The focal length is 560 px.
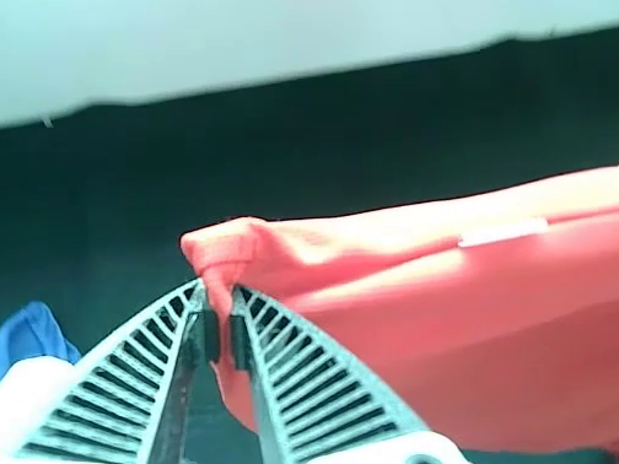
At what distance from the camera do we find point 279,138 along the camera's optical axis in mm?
613

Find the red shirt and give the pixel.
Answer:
(468, 287)

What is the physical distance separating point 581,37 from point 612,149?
20.5 cm

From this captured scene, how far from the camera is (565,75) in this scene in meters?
0.673

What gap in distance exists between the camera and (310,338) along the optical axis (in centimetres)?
10.7

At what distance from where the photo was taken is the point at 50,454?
7.8 cm

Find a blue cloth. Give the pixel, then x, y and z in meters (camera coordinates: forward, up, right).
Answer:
(20, 343), at (0.462, -0.094, -0.245)

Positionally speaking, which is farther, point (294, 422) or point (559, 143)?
point (559, 143)

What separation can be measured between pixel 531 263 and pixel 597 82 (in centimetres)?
58.8

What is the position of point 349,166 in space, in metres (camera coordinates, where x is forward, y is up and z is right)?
(0.584, 0.068, 0.041)

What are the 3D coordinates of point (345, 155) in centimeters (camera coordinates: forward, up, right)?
(59.4, 8.2, 3.8)

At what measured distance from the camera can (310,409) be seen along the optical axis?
0.090 meters

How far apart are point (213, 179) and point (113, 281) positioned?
0.485 feet

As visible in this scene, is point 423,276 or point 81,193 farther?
point 81,193

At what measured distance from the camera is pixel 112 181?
577mm

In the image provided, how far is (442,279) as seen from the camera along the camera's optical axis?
164 millimetres

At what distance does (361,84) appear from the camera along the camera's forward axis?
0.671m

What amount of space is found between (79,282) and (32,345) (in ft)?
0.219
